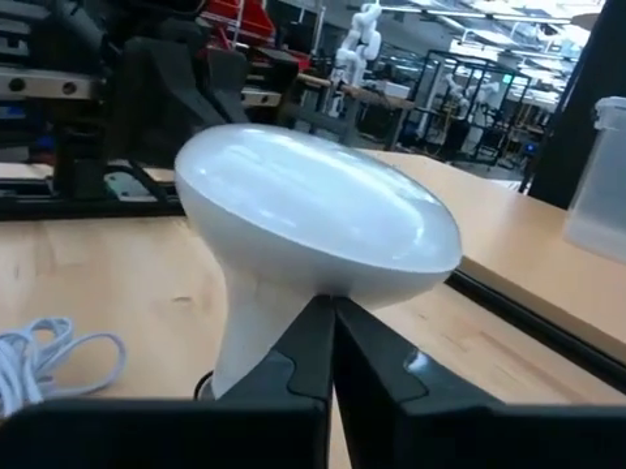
<question>distance camera the surface at x=605, y=50
[millimeters] Tell me briefly.</question>
<answer>Approximately 1132 millimetres.</answer>
<question>Give the 3D distance separating the surface at x=124, y=339 and the surface at x=588, y=149. [millimeters] Tell me briefly.</question>
<answer>Around 1263 millimetres.</answer>
<question>From the camera, how far is the surface at x=621, y=203 (millimeters)? Tell me briefly.</question>
<answer>About 798 millimetres.</answer>
<question>For this image, determine the depth of the surface at x=270, y=198. [millimeters] Tell me briefly.</question>
<answer>110 millimetres.</answer>
<question>how much further is the surface at x=588, y=149 than the surface at x=124, y=339 from the cam
[millimeters] Answer in a sentence.</question>
<answer>It's 869 millimetres deeper.</answer>
